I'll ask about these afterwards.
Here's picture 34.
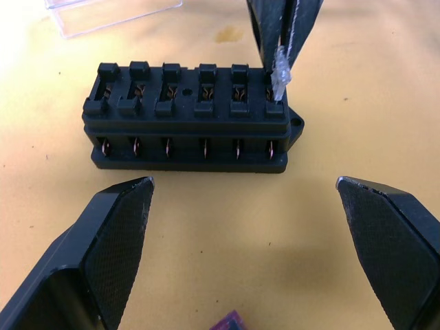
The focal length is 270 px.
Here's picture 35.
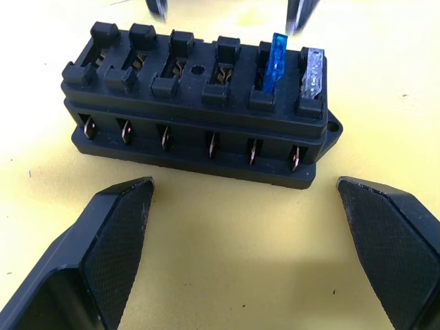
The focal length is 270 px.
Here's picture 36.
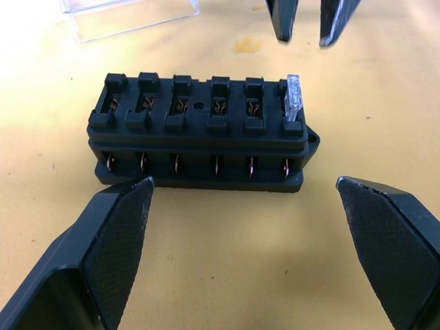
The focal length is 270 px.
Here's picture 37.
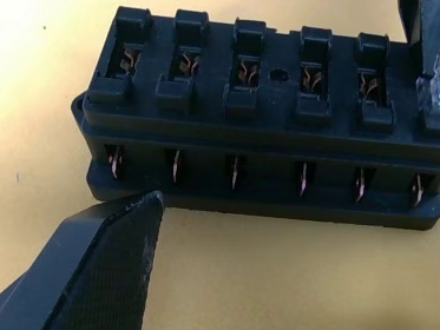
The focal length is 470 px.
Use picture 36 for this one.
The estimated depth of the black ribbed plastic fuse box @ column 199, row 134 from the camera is 4.3 inches.
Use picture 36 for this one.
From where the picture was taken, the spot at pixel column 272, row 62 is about 6.7 inches away.
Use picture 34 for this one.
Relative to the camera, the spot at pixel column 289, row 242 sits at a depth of 4.4 inches.
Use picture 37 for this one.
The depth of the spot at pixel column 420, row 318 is 4.2 inches.
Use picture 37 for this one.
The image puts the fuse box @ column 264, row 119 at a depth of 4.2 inches.
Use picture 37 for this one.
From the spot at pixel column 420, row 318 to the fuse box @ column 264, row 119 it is 2.4 inches.
